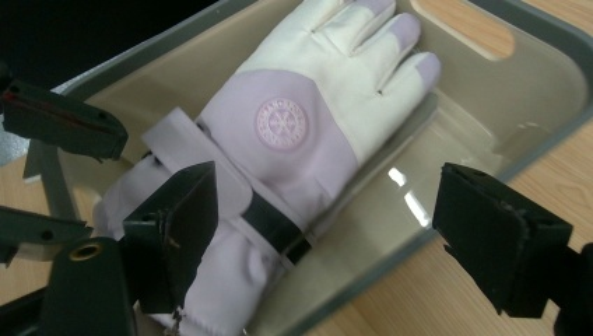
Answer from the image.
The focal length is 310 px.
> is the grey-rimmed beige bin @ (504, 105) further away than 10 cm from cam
Yes.
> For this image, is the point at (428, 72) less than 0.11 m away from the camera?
No.
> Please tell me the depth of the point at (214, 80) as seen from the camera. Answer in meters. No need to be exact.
About 0.24 m.
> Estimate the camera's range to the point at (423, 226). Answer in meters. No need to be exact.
About 0.20 m.
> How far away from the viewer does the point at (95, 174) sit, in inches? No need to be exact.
About 8 in.
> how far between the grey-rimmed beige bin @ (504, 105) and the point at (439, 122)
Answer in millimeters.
About 44 mm.
